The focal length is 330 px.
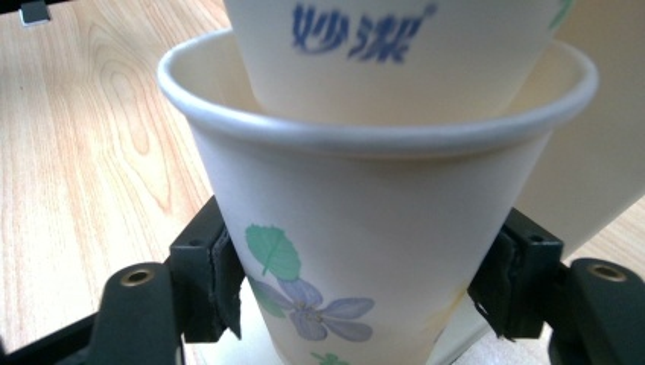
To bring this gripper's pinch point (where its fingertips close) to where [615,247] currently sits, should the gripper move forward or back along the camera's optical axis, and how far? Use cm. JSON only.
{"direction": "forward", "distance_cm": 4.5}

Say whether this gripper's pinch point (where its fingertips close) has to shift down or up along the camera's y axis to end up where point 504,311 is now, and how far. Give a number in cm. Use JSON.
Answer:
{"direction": "down", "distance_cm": 2.2}

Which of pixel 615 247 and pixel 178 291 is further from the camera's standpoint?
pixel 615 247

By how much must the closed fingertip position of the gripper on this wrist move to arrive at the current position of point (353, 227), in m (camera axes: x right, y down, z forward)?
(-0.004, 0.000, -0.066)

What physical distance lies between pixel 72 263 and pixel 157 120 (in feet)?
0.34

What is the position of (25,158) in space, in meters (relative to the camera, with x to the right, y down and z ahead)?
(-0.176, -0.014, 0.194)

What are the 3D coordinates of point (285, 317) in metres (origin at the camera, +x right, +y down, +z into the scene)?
(-0.008, 0.028, 0.069)

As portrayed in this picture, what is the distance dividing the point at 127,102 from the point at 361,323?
9.29 inches

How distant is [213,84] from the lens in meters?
0.07

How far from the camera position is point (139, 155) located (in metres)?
0.20

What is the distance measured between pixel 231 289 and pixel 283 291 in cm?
1.9

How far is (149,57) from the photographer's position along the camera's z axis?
10.62 inches

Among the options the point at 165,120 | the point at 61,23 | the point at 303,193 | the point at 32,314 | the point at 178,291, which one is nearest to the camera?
the point at 303,193

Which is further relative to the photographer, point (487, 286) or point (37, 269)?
point (37, 269)

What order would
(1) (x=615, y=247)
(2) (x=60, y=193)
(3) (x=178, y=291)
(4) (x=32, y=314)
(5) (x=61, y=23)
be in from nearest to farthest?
1. (3) (x=178, y=291)
2. (4) (x=32, y=314)
3. (1) (x=615, y=247)
4. (2) (x=60, y=193)
5. (5) (x=61, y=23)

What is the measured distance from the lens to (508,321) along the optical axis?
0.07m

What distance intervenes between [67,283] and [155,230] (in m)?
0.04

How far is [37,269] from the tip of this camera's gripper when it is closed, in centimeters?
14.7

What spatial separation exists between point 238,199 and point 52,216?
170 mm

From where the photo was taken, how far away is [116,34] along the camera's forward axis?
29.4cm

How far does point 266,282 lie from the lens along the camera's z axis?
0.212 ft

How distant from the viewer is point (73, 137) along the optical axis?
0.677 ft

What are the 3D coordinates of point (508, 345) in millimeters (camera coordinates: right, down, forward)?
(73, 64, 128)

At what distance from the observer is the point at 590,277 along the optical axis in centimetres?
6.1

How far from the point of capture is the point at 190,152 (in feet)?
0.65

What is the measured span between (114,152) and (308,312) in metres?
0.19

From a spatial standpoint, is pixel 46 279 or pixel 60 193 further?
pixel 60 193
